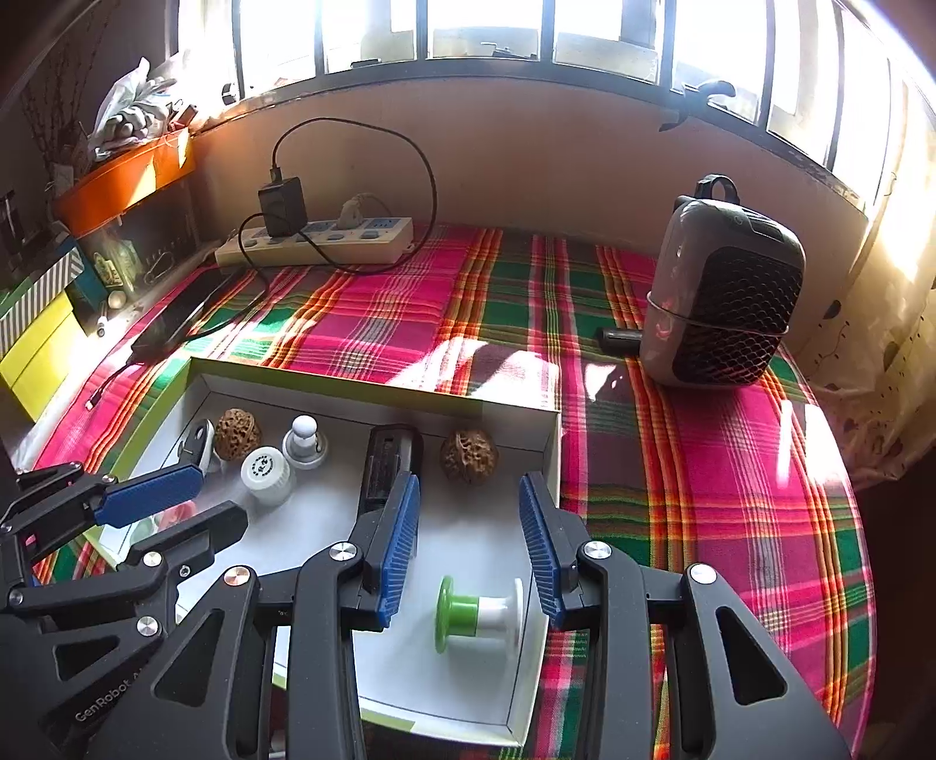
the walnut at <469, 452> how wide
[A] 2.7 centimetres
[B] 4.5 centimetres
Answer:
A
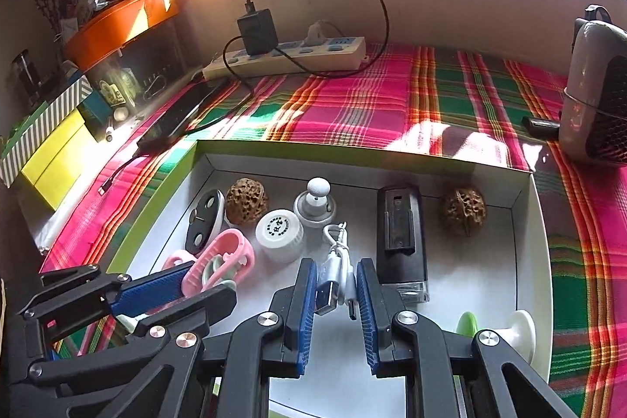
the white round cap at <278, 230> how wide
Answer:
2.7 centimetres.
